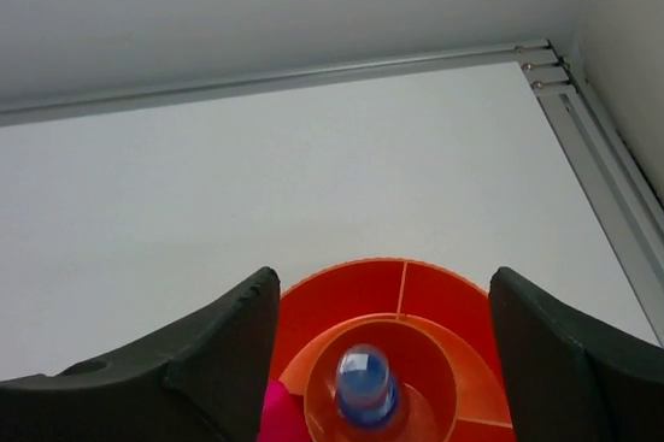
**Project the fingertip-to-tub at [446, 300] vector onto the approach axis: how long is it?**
54 mm

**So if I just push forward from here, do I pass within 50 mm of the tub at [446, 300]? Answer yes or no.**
no

